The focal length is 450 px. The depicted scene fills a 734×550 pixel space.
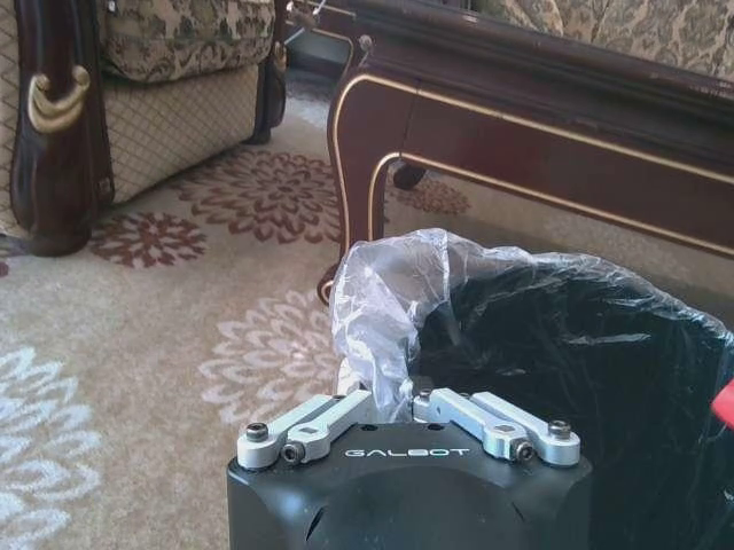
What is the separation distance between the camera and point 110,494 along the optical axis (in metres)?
0.48

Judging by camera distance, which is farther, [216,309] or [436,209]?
[436,209]

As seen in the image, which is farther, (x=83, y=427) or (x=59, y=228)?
(x=59, y=228)

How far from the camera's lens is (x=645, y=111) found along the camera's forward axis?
1.833 feet

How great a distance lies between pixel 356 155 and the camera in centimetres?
69.3

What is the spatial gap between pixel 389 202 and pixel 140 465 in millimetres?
954

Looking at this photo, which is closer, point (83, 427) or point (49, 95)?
point (83, 427)

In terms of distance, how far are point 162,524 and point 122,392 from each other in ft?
0.64

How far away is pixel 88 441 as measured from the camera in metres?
0.53

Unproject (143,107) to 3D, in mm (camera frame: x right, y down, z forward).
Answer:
(-433, -338, 863)

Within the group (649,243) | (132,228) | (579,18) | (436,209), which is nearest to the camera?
(132,228)

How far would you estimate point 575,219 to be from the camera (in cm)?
149.6

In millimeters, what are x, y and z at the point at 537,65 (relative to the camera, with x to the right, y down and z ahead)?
(208, -268, 553)

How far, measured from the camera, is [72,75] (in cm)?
66.9

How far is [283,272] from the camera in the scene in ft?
2.94

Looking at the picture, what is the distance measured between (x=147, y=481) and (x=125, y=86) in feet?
2.21

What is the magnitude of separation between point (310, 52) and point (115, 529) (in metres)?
2.60

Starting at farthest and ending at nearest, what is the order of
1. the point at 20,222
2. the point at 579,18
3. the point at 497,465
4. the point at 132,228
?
the point at 579,18, the point at 132,228, the point at 20,222, the point at 497,465

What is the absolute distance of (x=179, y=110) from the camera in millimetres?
973

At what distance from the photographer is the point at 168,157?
99.2cm

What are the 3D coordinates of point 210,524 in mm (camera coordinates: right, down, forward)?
(-170, 261, 484)

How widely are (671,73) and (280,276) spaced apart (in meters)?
0.68

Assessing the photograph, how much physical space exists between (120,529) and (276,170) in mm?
1025
